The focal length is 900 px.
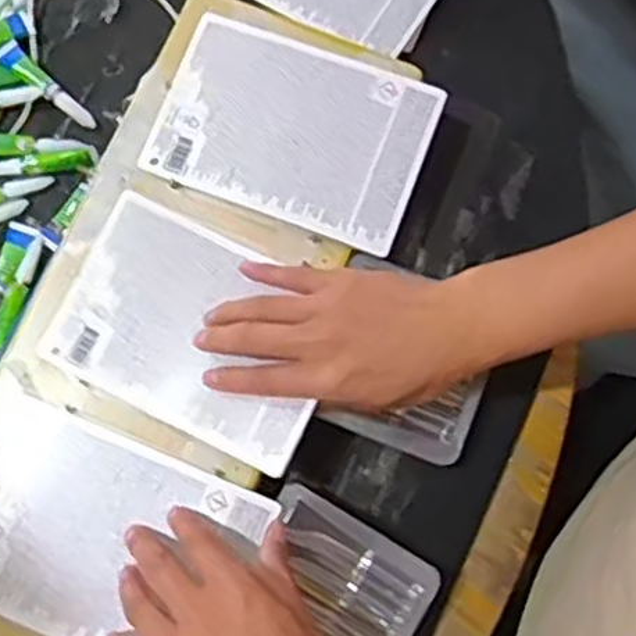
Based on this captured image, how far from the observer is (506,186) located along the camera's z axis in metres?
0.606

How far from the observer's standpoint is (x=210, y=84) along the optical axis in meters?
0.572

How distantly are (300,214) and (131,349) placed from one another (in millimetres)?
132

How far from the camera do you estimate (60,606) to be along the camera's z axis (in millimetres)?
519

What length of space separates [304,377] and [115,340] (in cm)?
12.6

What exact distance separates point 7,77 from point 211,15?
147 millimetres

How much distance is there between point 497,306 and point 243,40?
0.244 meters

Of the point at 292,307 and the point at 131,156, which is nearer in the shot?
the point at 292,307

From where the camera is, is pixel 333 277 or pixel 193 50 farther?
pixel 193 50

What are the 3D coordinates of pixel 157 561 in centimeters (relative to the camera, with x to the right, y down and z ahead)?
(-8.4, 12.6, 48.1)

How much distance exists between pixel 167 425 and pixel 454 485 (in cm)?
18.3

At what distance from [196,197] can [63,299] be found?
0.103 meters

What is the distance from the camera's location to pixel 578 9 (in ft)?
4.562

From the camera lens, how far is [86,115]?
2.006 feet

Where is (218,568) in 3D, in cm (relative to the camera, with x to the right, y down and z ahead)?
(-5.1, 12.7, 46.9)

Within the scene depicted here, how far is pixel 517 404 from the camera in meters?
0.586

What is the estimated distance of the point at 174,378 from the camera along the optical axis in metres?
0.542

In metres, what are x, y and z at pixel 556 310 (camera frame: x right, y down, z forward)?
(0.125, -0.004, 0.475)

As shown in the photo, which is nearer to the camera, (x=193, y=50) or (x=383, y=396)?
(x=383, y=396)

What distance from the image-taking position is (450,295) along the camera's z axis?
0.499 m

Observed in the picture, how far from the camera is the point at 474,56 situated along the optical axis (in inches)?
24.28
